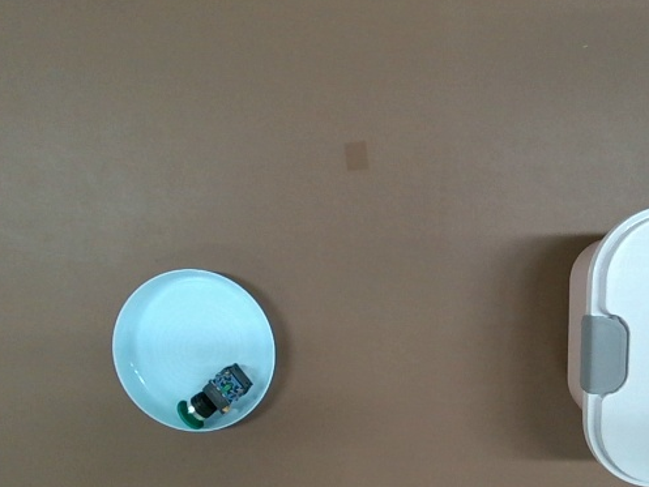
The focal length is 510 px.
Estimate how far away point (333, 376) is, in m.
0.582
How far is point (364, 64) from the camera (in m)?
0.540
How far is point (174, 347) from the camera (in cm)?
58.1
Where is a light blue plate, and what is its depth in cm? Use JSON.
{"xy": [191, 323], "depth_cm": 57.7}
